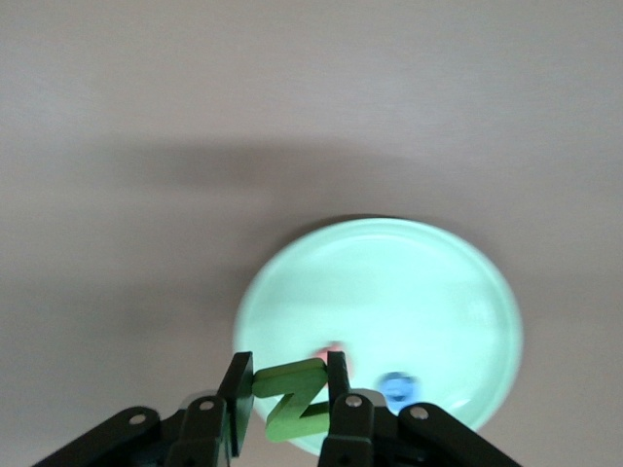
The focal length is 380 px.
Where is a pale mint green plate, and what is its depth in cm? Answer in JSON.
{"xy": [416, 304], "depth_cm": 28.0}
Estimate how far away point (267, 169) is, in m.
0.264
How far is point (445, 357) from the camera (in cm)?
28.8
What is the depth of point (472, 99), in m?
0.245
